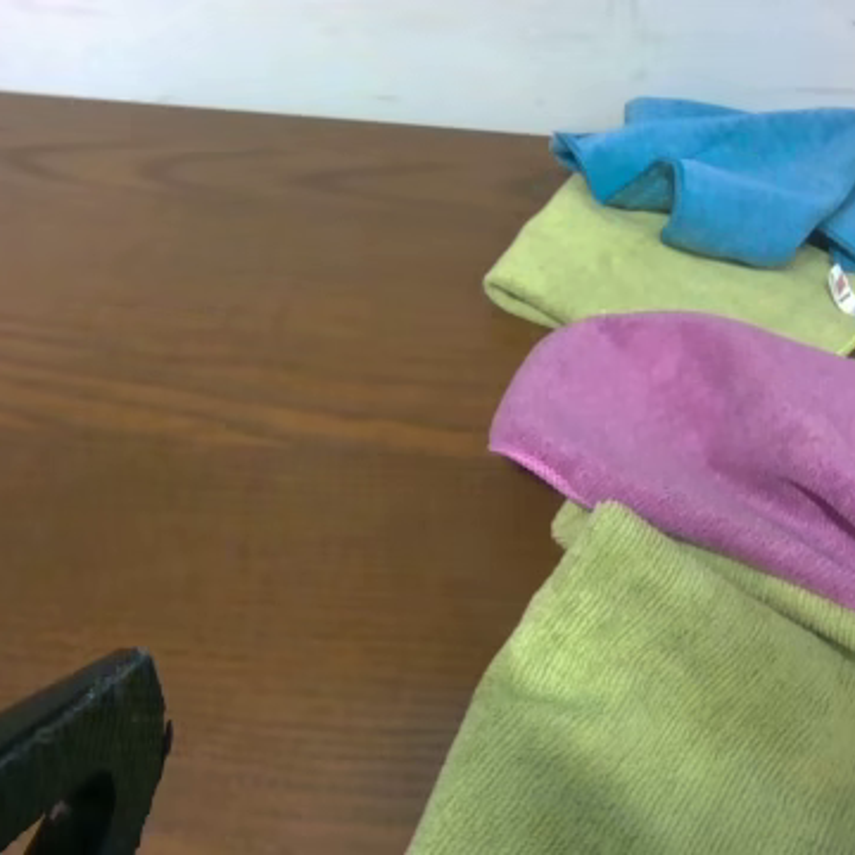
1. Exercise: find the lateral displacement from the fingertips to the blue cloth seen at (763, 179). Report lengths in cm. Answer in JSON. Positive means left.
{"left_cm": -13.7}
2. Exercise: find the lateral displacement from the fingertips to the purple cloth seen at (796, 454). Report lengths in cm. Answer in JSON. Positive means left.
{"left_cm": -9.4}
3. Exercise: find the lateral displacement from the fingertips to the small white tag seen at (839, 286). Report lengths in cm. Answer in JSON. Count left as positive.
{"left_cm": -17.8}
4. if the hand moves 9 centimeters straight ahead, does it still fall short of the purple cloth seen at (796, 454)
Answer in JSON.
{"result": true}
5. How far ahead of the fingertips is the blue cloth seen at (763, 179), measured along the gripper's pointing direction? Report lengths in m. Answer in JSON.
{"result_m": 0.393}
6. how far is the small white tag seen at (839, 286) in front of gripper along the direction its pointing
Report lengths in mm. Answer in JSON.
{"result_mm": 360}
